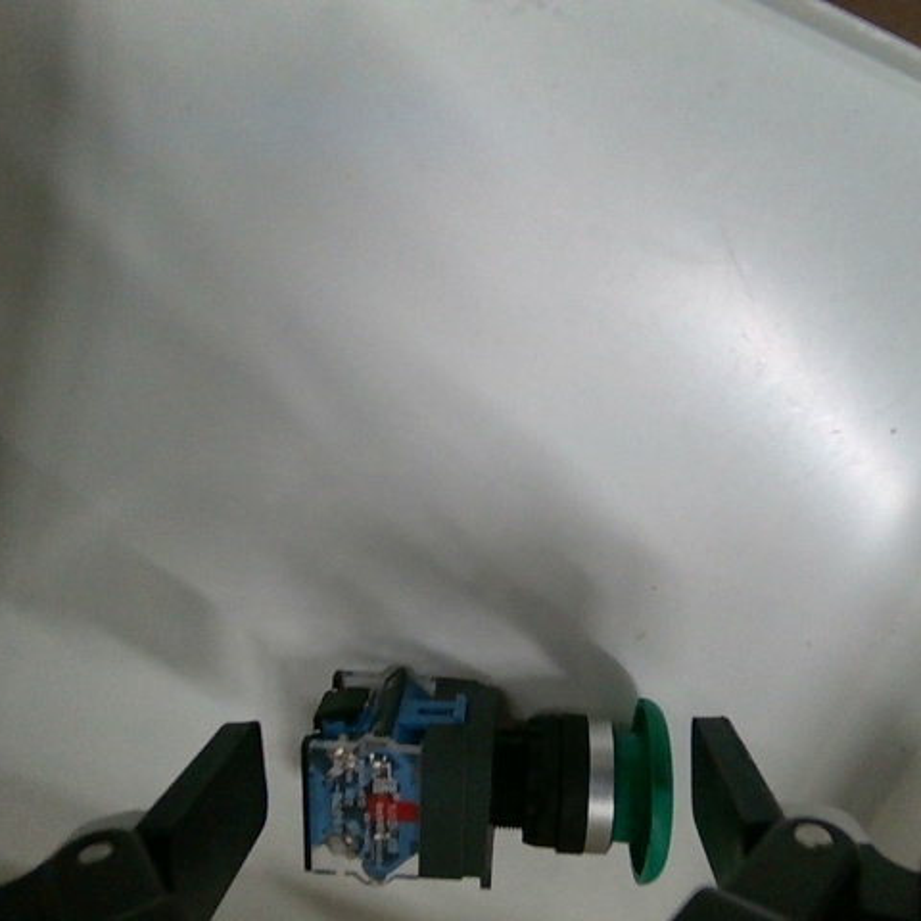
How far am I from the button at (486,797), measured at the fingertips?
0.014 metres

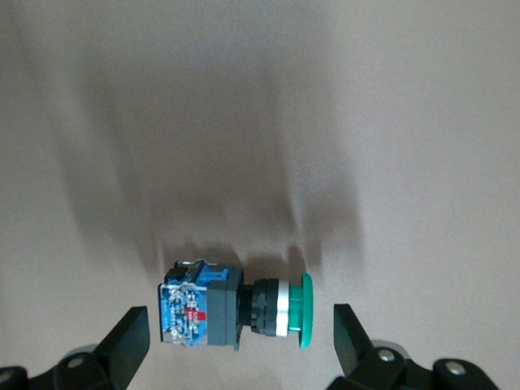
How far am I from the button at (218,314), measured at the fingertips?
0.014 metres

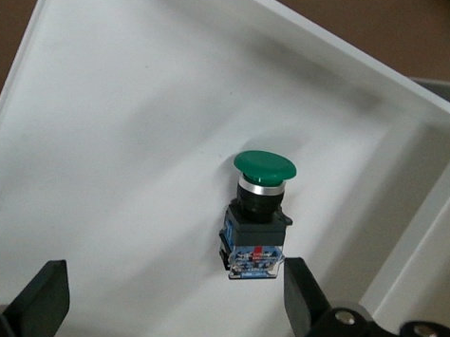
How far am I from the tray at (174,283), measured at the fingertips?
0.105 metres

